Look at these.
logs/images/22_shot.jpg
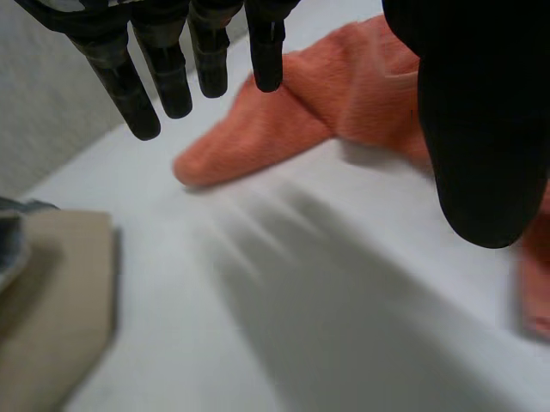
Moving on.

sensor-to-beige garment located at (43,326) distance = 22.5cm
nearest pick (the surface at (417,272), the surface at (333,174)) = the surface at (417,272)
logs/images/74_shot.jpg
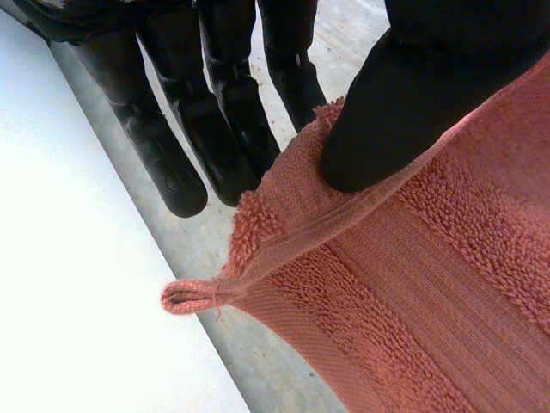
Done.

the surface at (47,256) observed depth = 43.9cm
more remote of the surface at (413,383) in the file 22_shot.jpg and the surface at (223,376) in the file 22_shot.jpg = the surface at (223,376) in the file 22_shot.jpg
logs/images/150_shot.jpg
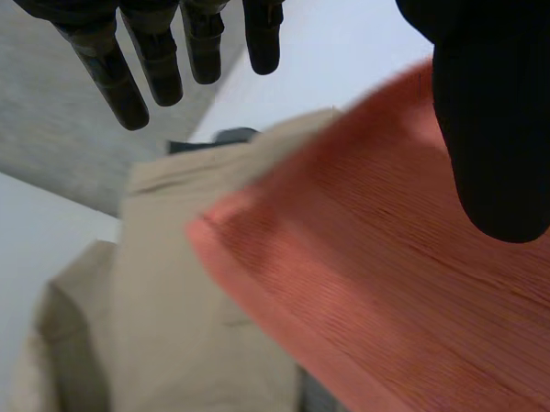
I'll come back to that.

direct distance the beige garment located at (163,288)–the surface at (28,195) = 51.1cm
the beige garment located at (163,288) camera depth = 25.0cm
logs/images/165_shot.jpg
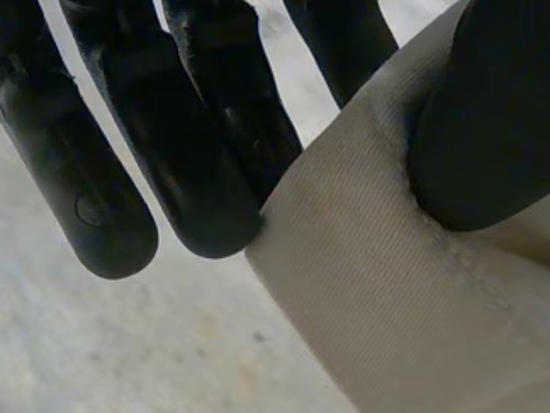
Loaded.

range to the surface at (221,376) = 63.1cm
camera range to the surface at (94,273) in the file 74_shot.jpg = 49.2cm
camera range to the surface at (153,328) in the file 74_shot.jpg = 51.1cm
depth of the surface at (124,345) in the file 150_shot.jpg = 25.3cm
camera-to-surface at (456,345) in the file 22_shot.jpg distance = 14.5cm
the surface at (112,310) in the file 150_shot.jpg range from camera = 27.2cm
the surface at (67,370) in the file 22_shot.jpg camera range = 21.9cm
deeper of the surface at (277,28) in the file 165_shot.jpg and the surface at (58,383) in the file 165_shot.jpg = the surface at (277,28) in the file 165_shot.jpg
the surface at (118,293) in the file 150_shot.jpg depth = 27.4cm
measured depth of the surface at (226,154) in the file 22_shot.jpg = 29.5cm
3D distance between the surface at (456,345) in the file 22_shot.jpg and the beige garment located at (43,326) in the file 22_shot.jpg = 24.9cm
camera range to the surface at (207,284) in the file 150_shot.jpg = 22.8cm
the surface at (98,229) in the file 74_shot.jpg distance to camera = 58.1cm
